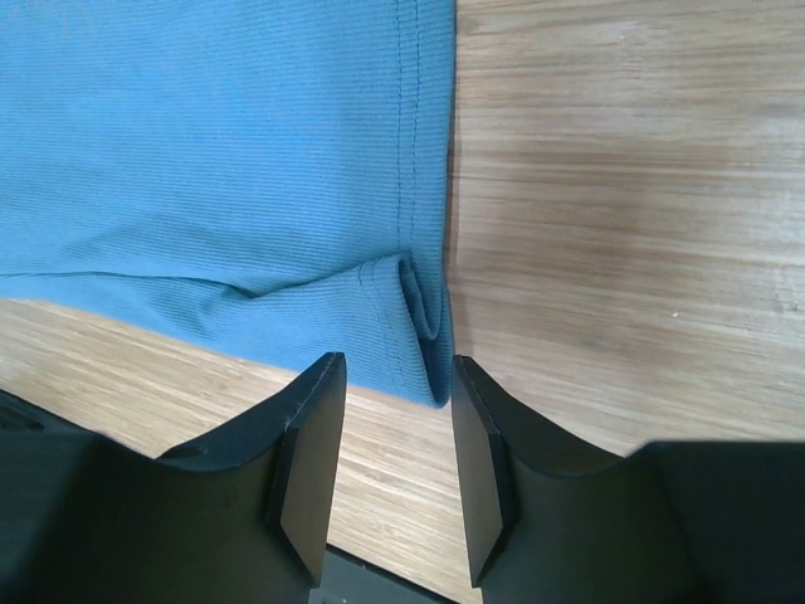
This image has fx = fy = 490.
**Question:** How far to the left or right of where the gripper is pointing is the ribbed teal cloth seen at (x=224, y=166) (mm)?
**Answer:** left 69 mm

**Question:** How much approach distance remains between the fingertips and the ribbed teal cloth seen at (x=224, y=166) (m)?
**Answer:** 0.083 m

